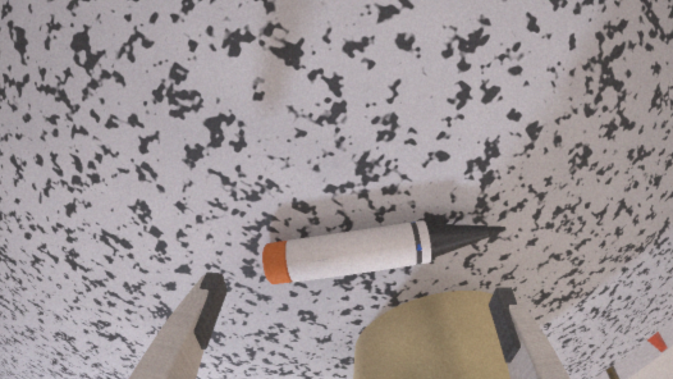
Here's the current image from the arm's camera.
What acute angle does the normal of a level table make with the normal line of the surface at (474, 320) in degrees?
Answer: 84
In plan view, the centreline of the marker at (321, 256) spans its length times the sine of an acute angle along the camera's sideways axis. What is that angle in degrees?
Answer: 82
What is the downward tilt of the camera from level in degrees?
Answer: 57
